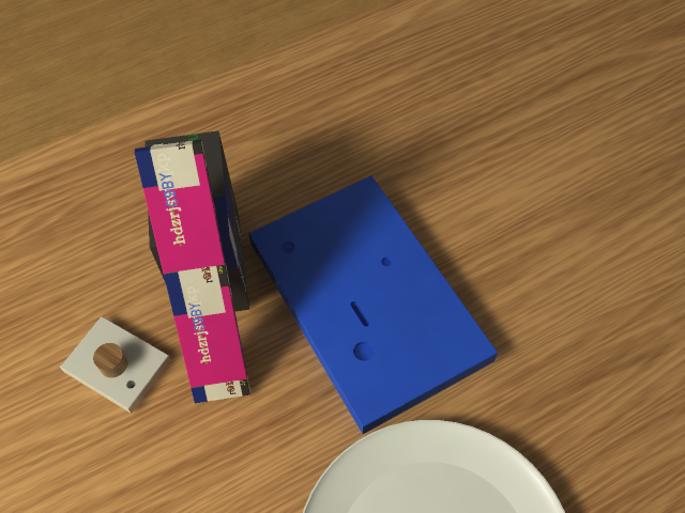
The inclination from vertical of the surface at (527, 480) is 67°.
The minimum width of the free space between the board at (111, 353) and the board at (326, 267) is 99 mm.
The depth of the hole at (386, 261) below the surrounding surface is 4 mm.
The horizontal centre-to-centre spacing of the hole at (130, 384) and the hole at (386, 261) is 217 mm.
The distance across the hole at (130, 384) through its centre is 7 mm.
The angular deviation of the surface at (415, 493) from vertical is 90°.
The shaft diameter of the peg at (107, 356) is 21 mm.
